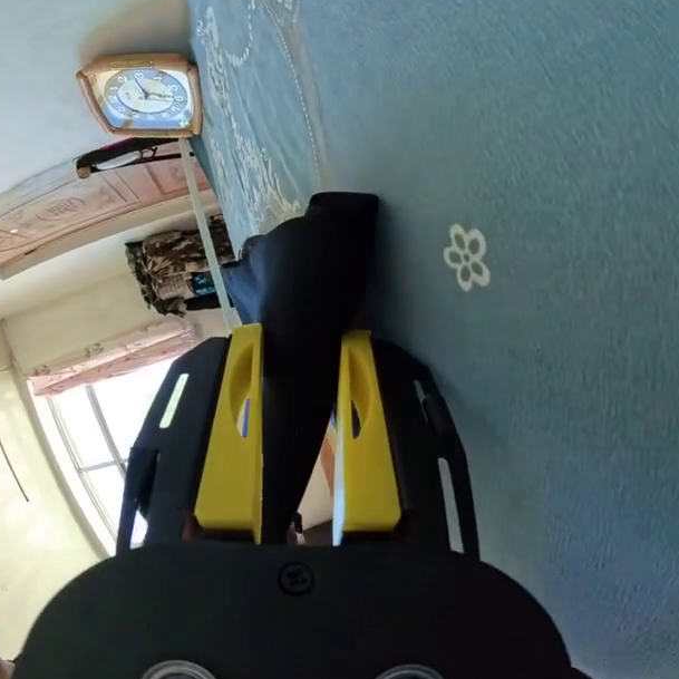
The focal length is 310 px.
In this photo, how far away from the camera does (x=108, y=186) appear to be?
3.896ft

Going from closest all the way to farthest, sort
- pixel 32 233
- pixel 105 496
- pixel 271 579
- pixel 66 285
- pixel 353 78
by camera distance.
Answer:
pixel 271 579
pixel 353 78
pixel 32 233
pixel 66 285
pixel 105 496

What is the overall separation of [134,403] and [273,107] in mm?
3477

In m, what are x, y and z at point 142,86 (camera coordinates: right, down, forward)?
(-0.513, -0.697, 0.574)

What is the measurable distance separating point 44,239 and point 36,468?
252.6cm

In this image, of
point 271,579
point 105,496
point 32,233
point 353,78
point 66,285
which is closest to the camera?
point 271,579

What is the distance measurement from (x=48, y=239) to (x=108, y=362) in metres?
1.494

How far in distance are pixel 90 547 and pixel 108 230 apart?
3.624 metres

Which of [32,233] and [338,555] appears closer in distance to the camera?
[338,555]

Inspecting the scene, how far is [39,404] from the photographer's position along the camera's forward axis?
2375 mm

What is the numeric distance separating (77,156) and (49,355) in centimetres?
256.8

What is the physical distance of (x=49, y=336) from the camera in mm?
2268

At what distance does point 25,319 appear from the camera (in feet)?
7.052

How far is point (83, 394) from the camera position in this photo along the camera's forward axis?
266.3 centimetres

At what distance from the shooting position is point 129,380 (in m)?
2.790

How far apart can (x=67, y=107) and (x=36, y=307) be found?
2.780 meters

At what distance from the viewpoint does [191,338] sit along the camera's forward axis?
2637 millimetres

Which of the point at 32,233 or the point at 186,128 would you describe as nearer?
the point at 186,128

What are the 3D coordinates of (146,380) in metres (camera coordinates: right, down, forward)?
(-1.984, 0.436, 2.838)

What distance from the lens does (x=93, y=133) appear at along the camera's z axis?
0.729 meters

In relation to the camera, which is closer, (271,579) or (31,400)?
(271,579)

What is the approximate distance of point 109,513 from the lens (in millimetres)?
2855

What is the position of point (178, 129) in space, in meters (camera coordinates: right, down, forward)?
(-0.498, -0.680, 0.789)
